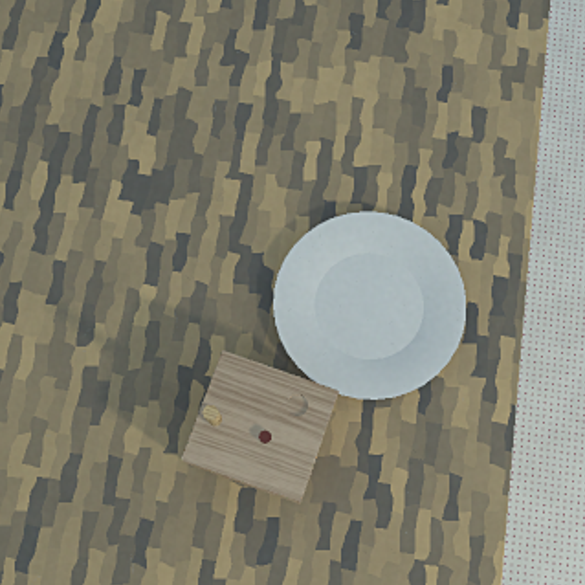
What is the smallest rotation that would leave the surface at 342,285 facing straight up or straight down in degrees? 0
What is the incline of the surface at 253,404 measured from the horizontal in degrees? 0
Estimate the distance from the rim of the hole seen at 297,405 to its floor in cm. 0.4
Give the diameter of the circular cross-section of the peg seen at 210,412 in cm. 1.4
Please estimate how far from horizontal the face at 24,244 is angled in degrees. 0
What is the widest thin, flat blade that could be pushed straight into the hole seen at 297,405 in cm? 2.2
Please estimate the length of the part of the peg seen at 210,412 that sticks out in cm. 5.4
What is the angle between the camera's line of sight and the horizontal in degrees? 75
